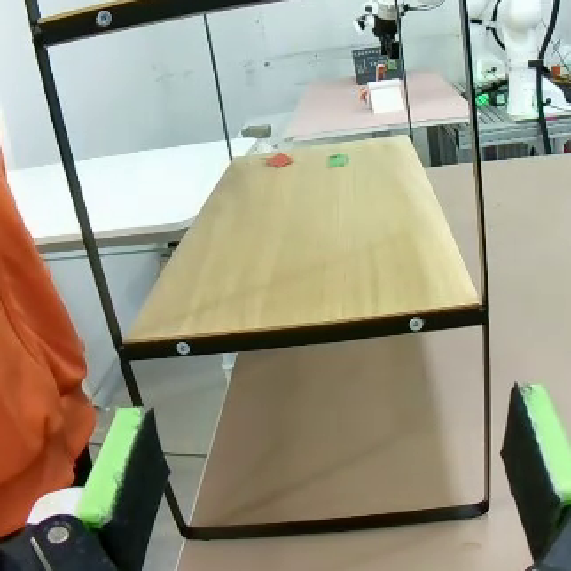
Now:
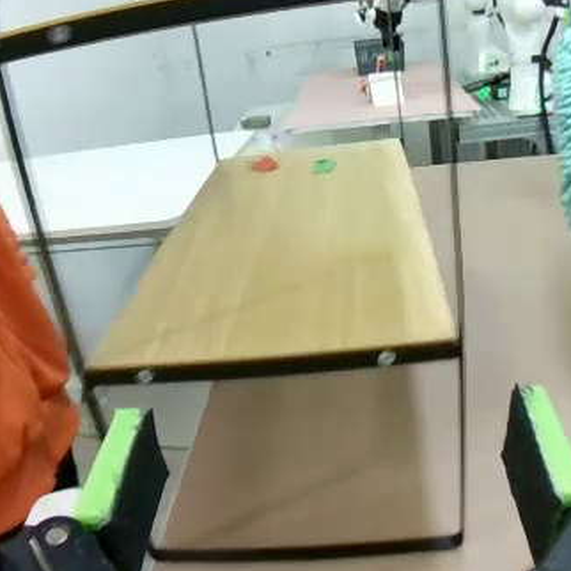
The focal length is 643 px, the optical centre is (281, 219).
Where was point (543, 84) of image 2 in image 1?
[541, 89]
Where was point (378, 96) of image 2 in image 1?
[378, 103]
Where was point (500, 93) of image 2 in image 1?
[499, 99]
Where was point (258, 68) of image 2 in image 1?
[256, 78]
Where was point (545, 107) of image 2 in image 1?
[543, 111]
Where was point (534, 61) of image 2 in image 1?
[531, 66]
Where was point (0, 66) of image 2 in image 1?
[46, 48]
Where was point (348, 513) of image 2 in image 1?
[372, 488]
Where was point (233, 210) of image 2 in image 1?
[252, 200]
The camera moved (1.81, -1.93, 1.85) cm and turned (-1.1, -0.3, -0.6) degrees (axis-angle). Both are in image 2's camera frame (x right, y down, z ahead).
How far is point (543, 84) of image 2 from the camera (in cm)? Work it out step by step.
Match in image 1: (541, 89)
Lens distortion: too large to triangulate
Estimated depth ~ 186.4 cm
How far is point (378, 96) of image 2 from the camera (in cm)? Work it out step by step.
Match in image 1: (378, 103)
Lens distortion: small
With the camera's turn undone = (378, 103) rotated by (1.1, 0.3, 0.6) degrees = (383, 91)
Shift in x = 383 - 378 = 5 px, too small to triangulate
Estimated depth ~ 206.2 cm
